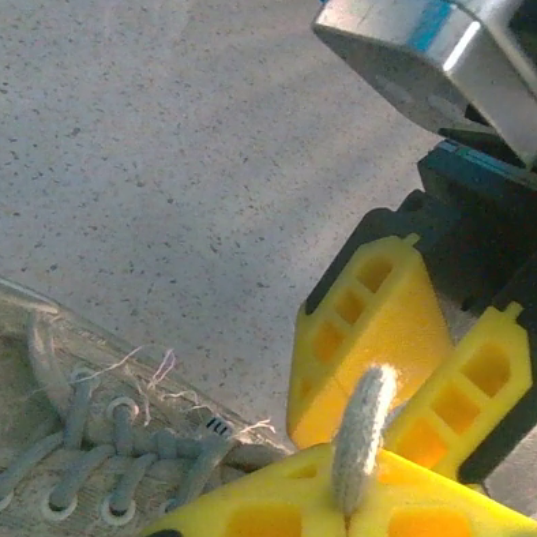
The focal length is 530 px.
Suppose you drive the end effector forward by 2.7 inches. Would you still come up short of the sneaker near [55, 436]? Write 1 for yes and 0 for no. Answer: 0
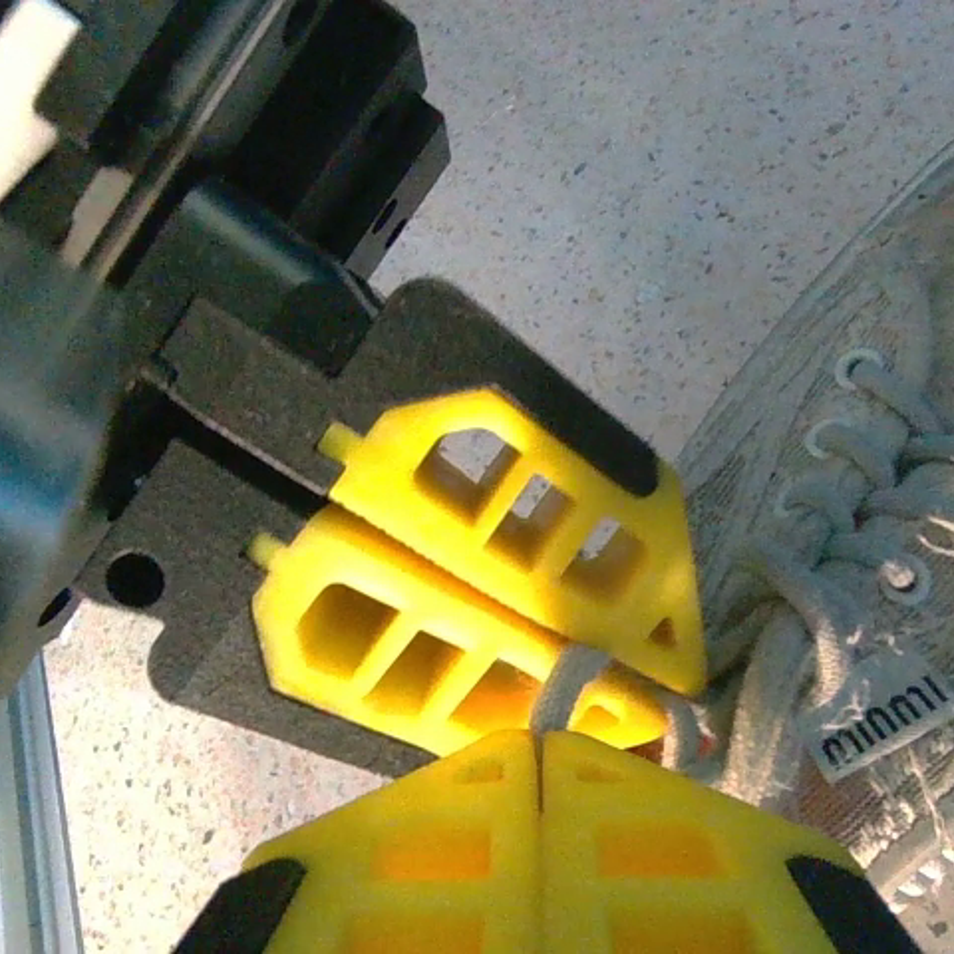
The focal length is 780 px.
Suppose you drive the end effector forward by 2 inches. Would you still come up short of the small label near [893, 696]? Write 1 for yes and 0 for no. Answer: 0
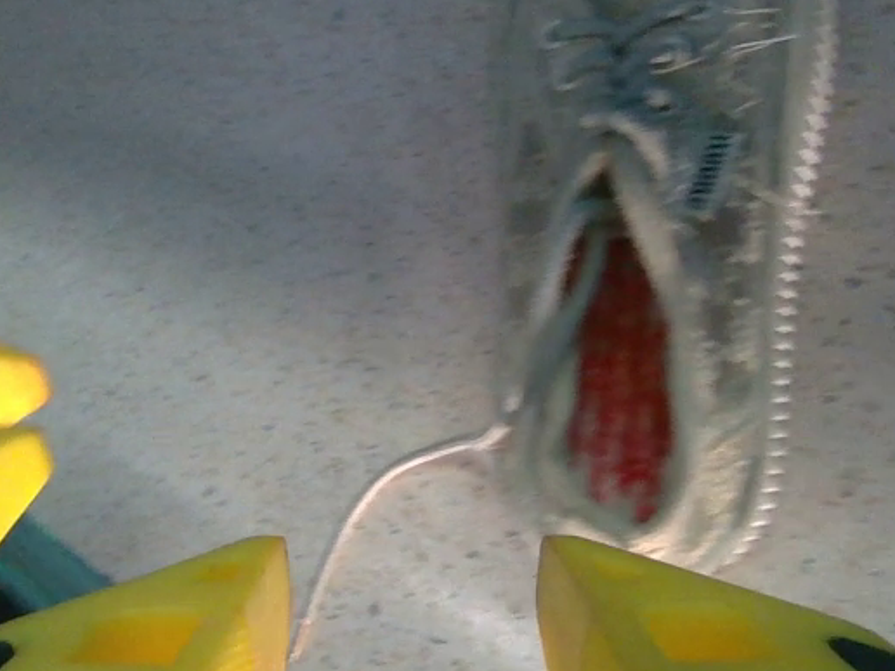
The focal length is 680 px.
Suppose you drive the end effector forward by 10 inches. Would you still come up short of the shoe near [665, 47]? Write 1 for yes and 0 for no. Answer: 0
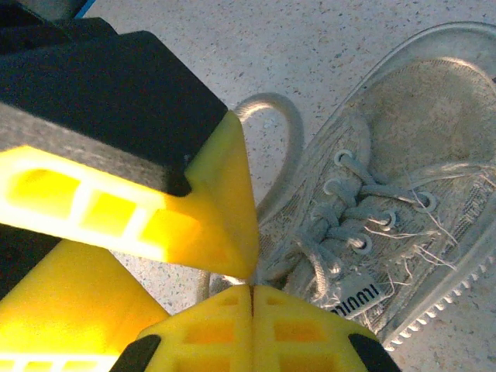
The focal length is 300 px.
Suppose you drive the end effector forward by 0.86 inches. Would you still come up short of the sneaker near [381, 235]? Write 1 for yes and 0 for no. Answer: 1
